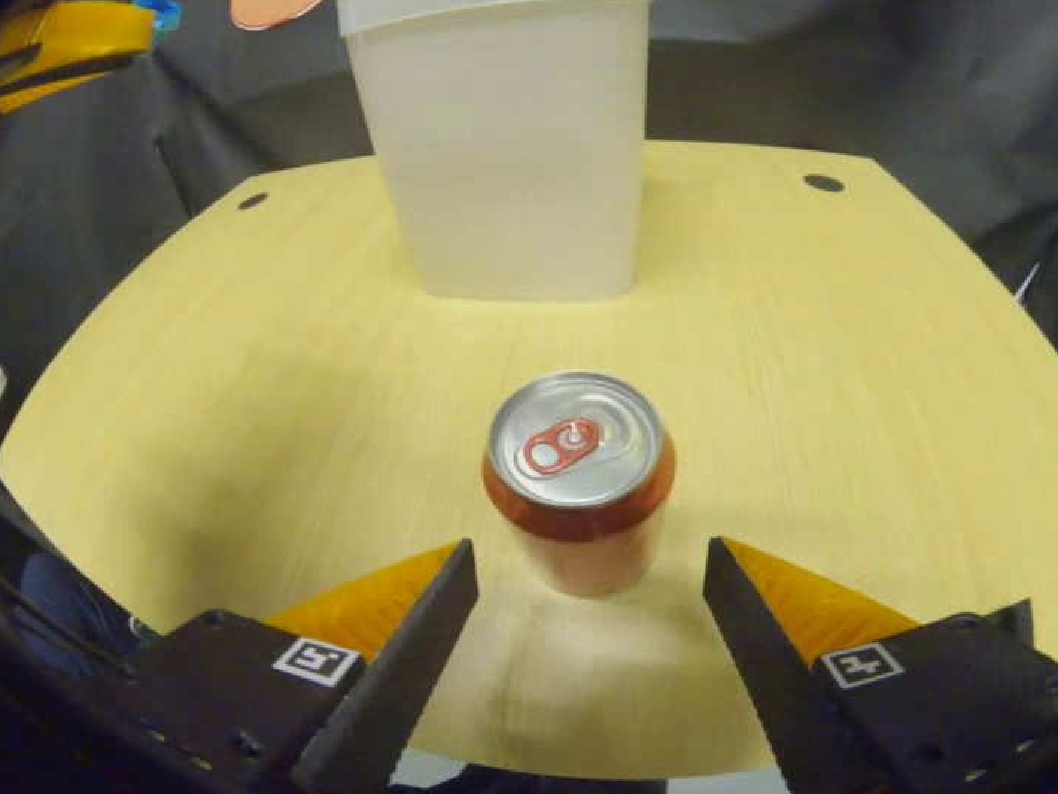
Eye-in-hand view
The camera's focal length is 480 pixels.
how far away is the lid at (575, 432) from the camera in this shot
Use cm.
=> 14.5
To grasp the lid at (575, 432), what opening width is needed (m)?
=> 0.053
